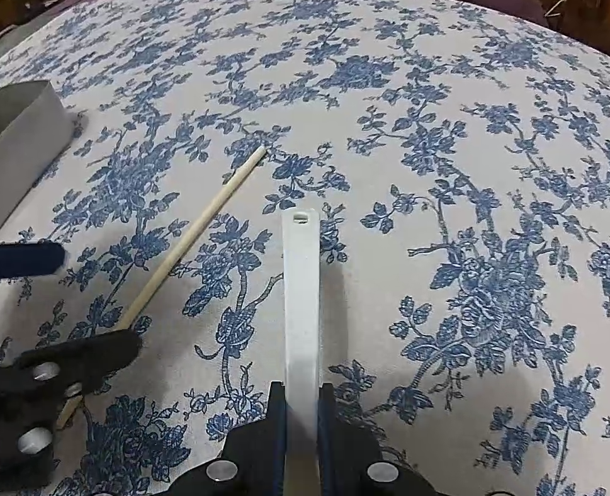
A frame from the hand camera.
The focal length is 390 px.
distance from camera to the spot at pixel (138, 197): 22.3 cm
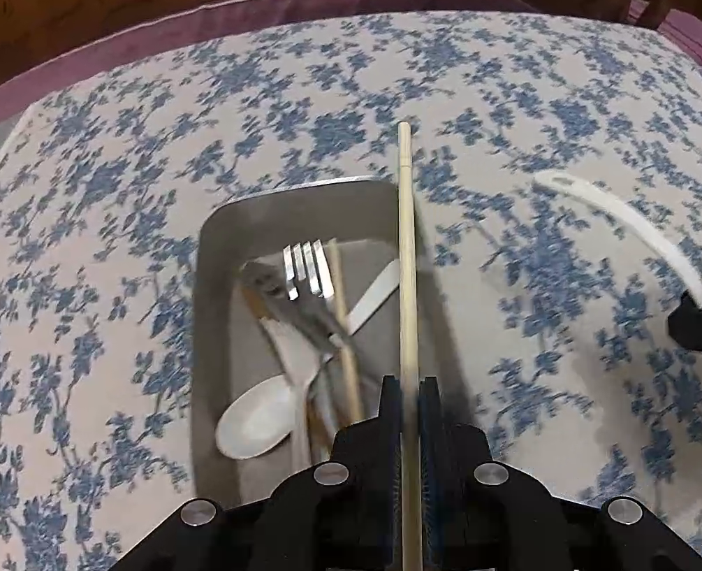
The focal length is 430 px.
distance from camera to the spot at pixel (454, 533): 6.6 cm
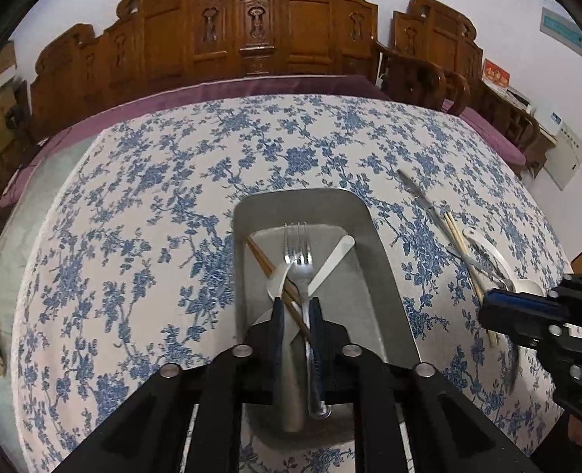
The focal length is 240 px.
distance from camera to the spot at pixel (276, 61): 90.4 cm
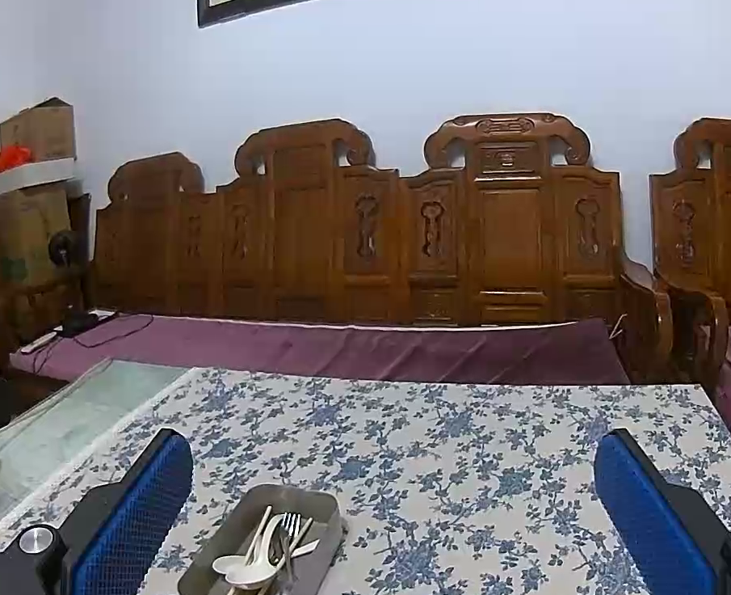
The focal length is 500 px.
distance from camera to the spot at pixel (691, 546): 6.4 cm
